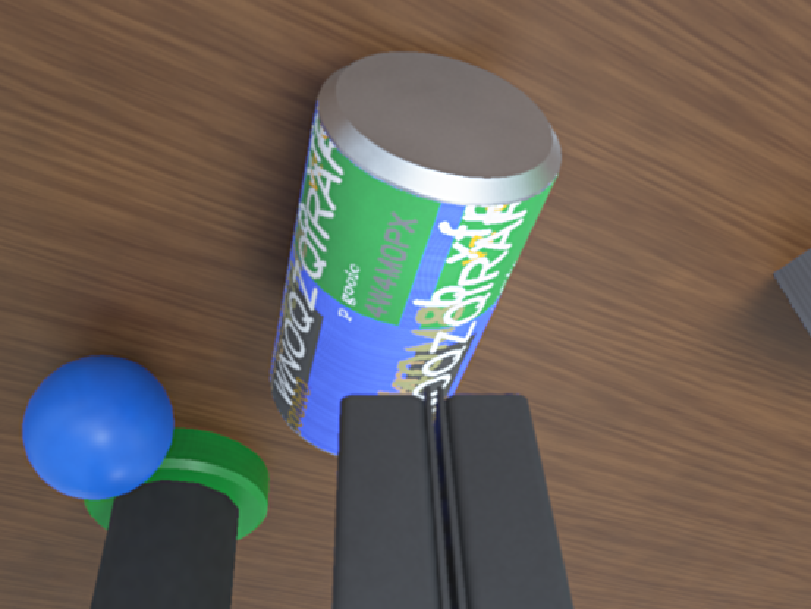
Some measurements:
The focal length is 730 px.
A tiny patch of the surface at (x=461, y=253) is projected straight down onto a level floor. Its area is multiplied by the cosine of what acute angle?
around 10°
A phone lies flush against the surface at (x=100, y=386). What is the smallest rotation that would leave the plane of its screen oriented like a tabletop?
around 88°
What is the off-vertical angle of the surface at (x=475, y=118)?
around 0°
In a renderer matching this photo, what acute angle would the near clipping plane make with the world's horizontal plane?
around 47°
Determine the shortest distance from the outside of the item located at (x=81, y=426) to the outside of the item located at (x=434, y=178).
around 2in
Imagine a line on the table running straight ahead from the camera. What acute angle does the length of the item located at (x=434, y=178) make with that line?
around 18°
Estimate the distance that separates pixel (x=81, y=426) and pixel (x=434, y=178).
around 7in
